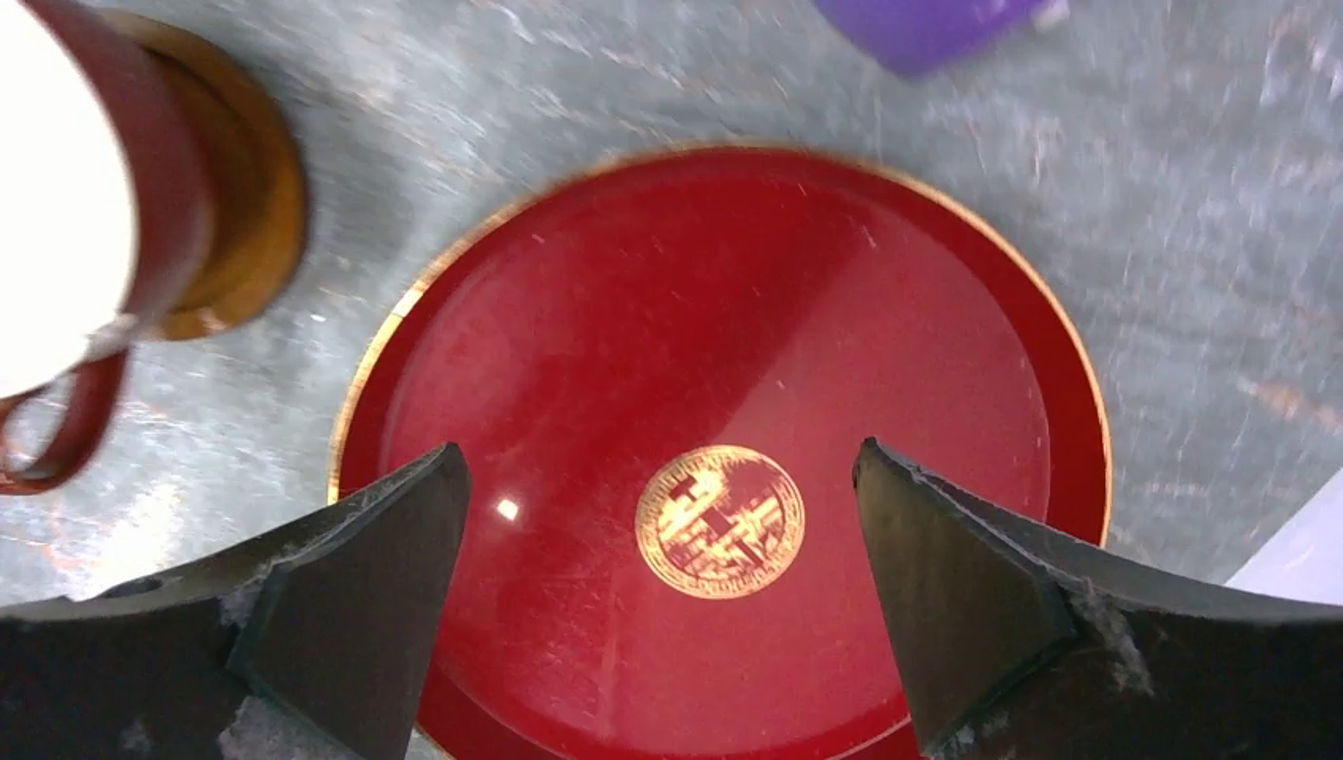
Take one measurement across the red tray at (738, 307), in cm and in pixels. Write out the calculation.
True size ≈ 29.0 cm
Opposite edges: (333, 453), (1107, 453)
Size in the image = 1107 - 333 = 774 px
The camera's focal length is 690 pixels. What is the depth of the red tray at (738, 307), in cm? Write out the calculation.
Depth = focal length * true size / size in the image = 690 * 29.0 / 774 = 25.9 cm
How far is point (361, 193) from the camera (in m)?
0.247
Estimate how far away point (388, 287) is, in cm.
25.7
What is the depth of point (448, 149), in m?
0.244
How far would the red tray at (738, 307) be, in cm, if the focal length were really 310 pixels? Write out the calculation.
Depth = focal length * true size / size in the image = 310 * 29.0 / 774 = 11.6 cm
